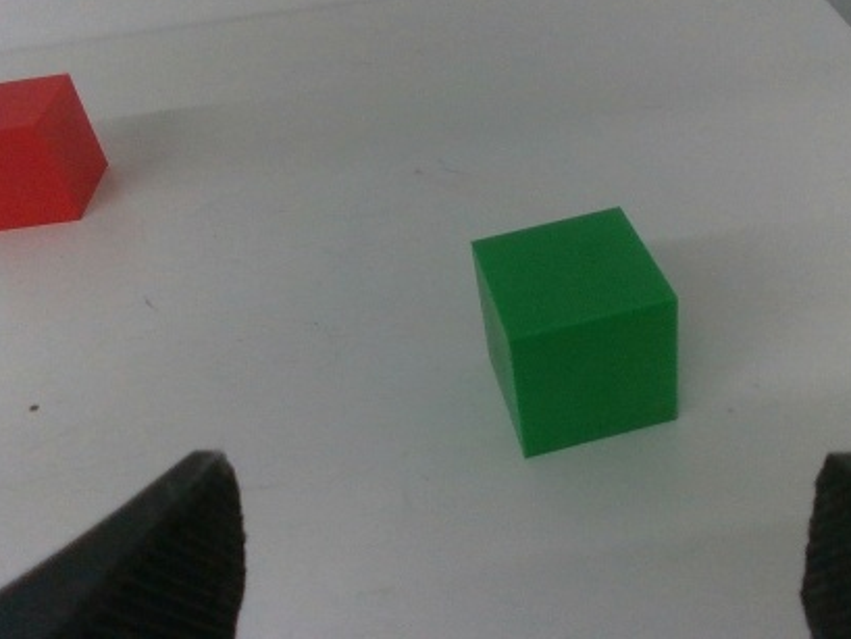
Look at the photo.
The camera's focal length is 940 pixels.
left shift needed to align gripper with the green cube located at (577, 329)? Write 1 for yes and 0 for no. 0
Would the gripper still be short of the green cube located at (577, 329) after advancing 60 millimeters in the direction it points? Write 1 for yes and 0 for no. 1
